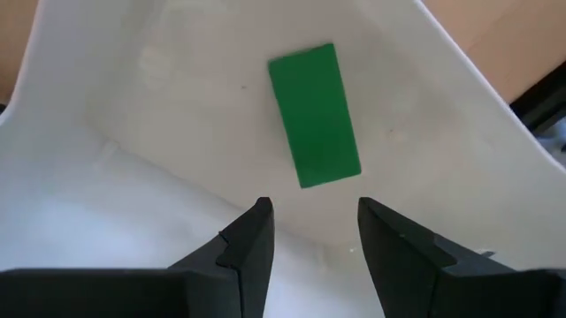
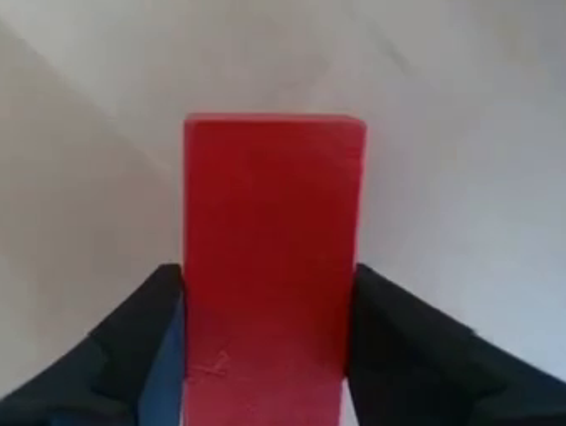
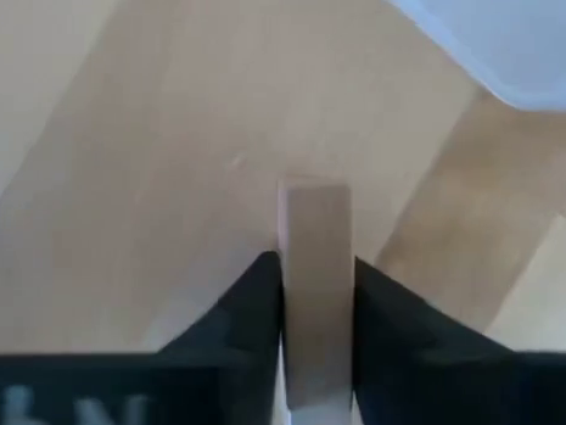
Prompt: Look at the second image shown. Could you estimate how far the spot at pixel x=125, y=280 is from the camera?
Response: 127 millimetres

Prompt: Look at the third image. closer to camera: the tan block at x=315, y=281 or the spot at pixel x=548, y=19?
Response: The tan block at x=315, y=281

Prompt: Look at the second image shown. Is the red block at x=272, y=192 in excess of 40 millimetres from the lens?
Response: Yep

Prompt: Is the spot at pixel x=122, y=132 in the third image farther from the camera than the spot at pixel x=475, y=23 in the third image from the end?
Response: Nope

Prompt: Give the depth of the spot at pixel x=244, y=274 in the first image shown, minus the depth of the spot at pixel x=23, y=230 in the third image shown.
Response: -30 millimetres

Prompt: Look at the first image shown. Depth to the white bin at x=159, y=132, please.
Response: 139 millimetres

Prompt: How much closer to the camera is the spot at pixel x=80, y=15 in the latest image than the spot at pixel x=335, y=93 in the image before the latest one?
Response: 35 millimetres

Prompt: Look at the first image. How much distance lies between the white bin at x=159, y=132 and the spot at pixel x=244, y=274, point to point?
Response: 102 millimetres

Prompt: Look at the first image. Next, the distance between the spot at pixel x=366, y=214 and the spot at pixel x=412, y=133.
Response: 78 millimetres

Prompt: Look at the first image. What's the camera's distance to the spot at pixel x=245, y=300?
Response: 63 millimetres

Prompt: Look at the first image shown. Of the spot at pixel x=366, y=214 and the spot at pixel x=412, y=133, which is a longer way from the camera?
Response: The spot at pixel x=412, y=133

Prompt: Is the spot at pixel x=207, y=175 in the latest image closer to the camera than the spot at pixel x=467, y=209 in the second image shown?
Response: Yep

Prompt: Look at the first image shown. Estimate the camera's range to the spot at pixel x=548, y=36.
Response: 134 millimetres

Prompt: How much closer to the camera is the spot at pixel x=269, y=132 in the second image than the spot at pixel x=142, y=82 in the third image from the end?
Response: 37 millimetres

